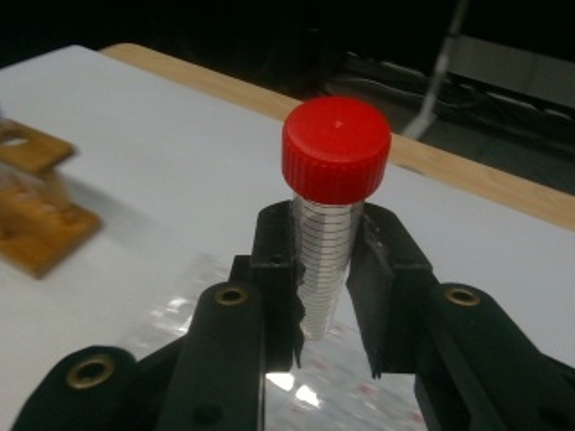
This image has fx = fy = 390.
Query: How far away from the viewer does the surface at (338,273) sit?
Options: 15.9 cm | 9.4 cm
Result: 9.4 cm
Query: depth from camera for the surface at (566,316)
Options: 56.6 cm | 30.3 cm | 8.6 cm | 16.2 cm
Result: 30.3 cm
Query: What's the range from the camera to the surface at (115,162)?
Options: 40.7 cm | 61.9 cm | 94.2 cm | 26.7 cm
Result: 40.7 cm
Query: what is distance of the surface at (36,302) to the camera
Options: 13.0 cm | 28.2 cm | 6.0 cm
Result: 28.2 cm
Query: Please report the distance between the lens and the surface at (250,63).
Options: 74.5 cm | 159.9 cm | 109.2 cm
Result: 159.9 cm
